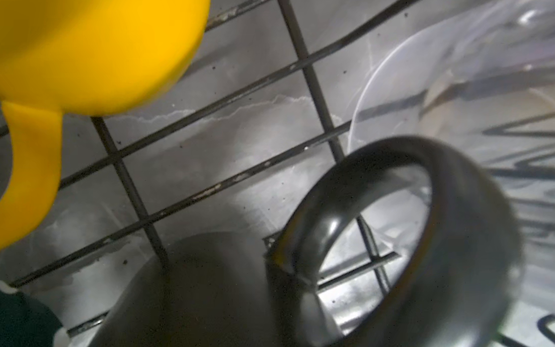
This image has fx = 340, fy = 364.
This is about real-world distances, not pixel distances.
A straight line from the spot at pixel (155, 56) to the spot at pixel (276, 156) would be 7.5 cm long.
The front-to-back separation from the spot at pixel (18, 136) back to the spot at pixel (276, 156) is 6.2 cm.
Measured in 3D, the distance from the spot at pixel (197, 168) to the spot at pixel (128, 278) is 5.7 cm.
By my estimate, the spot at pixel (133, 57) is 7.4 cm from the camera.
